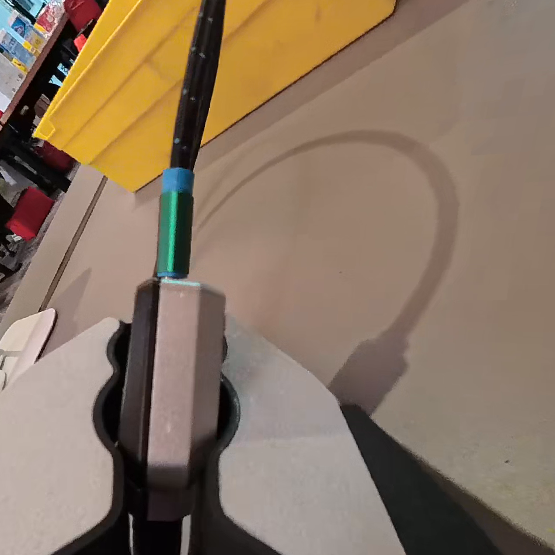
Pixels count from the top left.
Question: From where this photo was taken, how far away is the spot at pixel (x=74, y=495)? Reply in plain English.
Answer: The spot at pixel (x=74, y=495) appears at a camera distance of 6.4 cm.

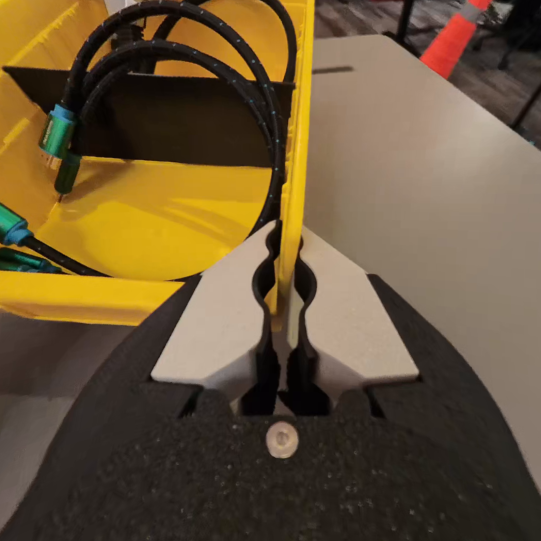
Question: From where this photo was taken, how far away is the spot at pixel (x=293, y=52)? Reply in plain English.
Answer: The spot at pixel (x=293, y=52) appears at a camera distance of 20.8 cm.

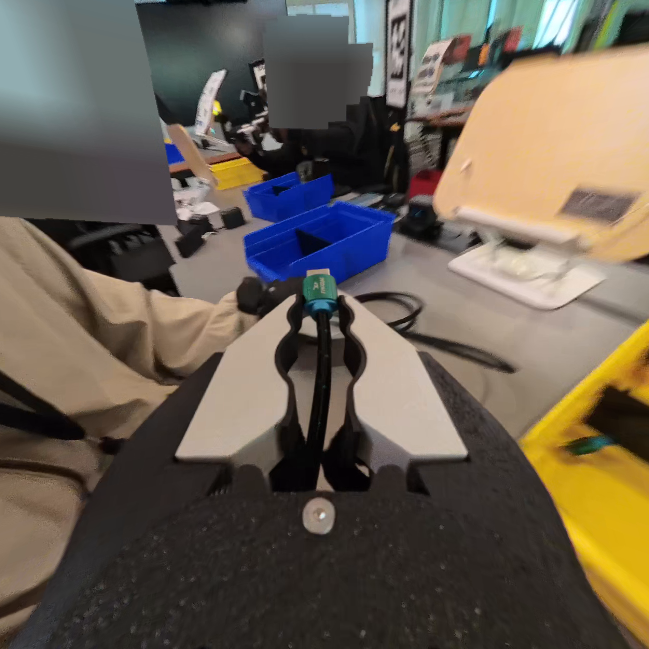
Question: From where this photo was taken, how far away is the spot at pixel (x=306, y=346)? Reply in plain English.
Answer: The spot at pixel (x=306, y=346) appears at a camera distance of 48.1 cm.

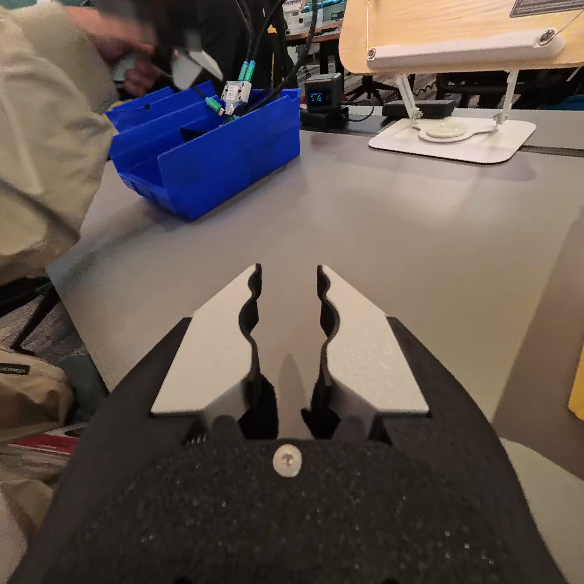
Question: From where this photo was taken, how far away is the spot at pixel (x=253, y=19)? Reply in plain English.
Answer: The spot at pixel (x=253, y=19) appears at a camera distance of 111.2 cm.

